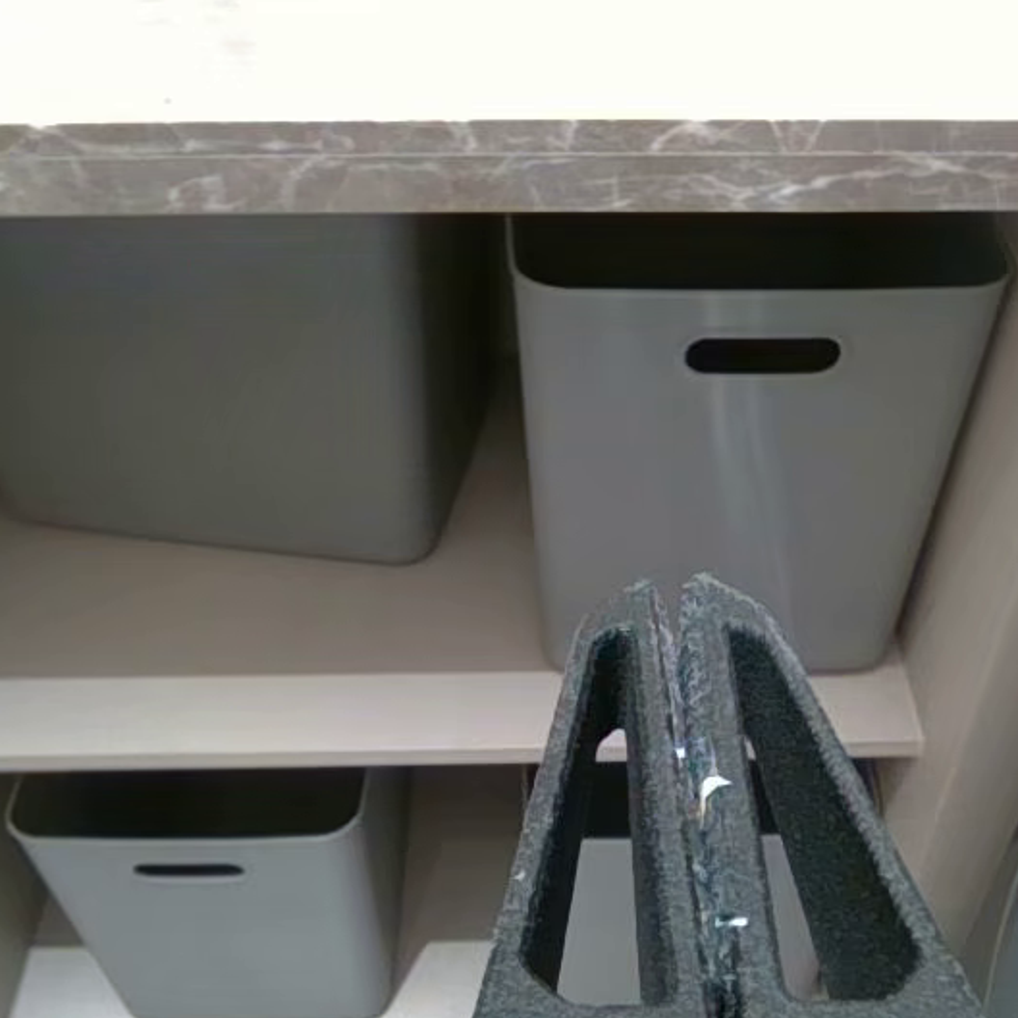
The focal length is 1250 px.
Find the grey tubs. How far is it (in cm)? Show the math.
Pixel: (760, 430)
Edges: (527, 444), (955, 444)
Span in the image = 955 - 527 = 428 px
Real span ≈ 23.9 cm
Distance from the camera = focal length * real span / span in the image = 1250 * 23.9 / 428 = 69.8 cm
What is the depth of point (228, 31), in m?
0.520
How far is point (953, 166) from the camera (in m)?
0.480
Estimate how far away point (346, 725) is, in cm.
82.2
